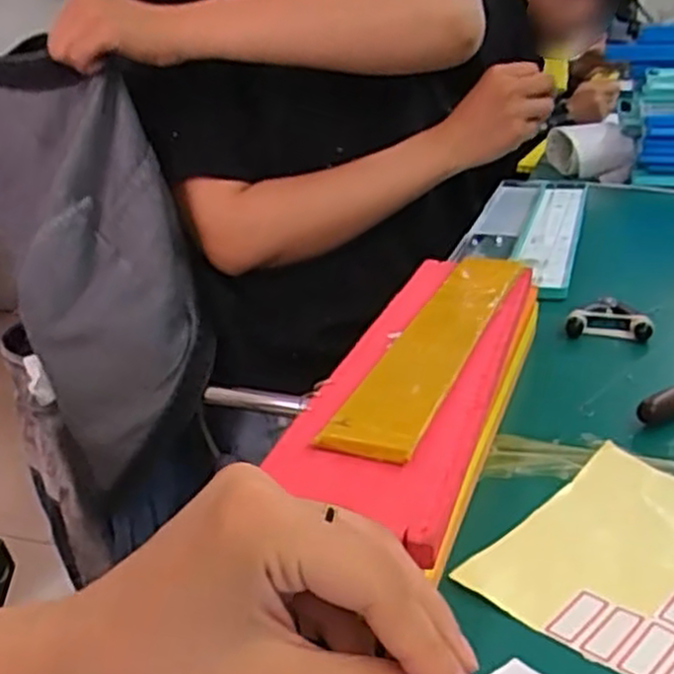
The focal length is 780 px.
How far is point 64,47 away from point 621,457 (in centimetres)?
57.2

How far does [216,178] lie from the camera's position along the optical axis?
806mm

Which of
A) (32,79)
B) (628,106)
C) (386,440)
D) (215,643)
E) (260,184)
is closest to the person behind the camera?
(215,643)

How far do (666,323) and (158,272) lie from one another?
457mm

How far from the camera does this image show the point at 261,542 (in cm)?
21.3

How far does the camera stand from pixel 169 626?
0.214 metres

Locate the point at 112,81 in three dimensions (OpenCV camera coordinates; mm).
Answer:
(-202, -228, 744)

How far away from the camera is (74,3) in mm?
739

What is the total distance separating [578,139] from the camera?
126.2cm

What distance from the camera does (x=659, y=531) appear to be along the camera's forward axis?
0.344 metres

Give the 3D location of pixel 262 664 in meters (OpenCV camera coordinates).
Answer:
(-0.022, 0.096, 0.221)

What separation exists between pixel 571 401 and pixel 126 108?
0.504 meters

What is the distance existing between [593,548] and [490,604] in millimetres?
64

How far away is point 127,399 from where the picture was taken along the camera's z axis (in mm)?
764

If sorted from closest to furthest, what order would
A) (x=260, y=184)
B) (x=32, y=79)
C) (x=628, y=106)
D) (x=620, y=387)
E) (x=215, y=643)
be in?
(x=215, y=643), (x=620, y=387), (x=32, y=79), (x=260, y=184), (x=628, y=106)

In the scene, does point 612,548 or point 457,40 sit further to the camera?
point 457,40

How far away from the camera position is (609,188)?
1125 millimetres

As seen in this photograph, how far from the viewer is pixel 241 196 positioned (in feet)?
2.689

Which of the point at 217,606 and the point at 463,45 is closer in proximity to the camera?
the point at 217,606

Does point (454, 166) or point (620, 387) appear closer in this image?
point (620, 387)

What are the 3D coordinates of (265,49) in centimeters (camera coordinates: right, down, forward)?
(-6.6, -26.6, 77.1)

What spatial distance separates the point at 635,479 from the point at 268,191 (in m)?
0.540

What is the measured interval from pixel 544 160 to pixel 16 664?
49.00 inches
